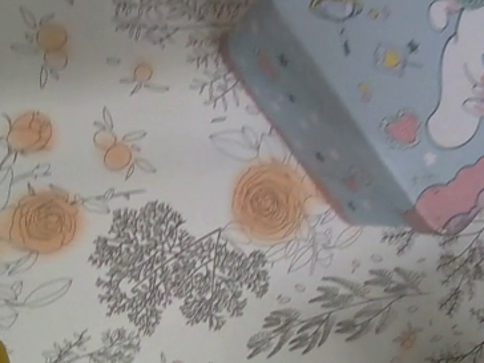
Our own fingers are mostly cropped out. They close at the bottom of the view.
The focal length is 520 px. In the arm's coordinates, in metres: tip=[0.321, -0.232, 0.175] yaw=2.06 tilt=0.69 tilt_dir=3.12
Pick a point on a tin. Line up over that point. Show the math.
Tin: pixel (442, 76)
Where the gripper would land: (140, 289)
Gap right in the image: about 0.110 m
Gap up in the image: about 0.087 m
Image right, in the arm's axes = (cos(yaw), sin(yaw)) = (cos(2.06), sin(2.06)) = (-0.470, 0.883)
Image up, in the arm's axes = (-sin(yaw), cos(yaw)) = (-0.883, -0.470)
Move = gap right * image right + gap up * image up = 0.110 * (-0.470, 0.883) + 0.087 * (-0.883, -0.470) = (-0.129, 0.056) m
Target = tip + move = (0.321, -0.232) + (-0.129, 0.056) = (0.192, -0.176) m
Length of the move = sqrt((-0.129)^2 + 0.056^2) = 0.141 m
Lined up already (within 0.02 m)? 0.141 >= 0.02, so no
